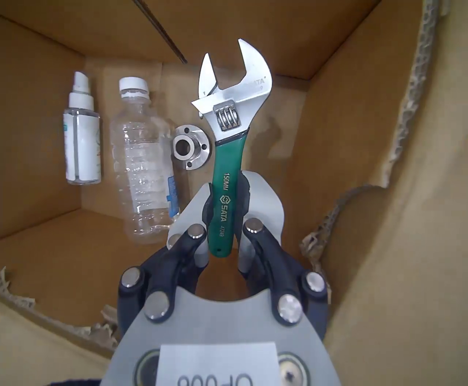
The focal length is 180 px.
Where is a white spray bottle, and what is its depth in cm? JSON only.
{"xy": [82, 146], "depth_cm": 21.5}
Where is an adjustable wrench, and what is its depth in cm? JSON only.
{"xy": [234, 109], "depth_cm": 9.6}
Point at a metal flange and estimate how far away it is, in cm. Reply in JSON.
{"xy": [192, 146], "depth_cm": 20.3}
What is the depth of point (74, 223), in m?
0.222
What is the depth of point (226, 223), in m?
0.132
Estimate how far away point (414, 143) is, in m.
0.052
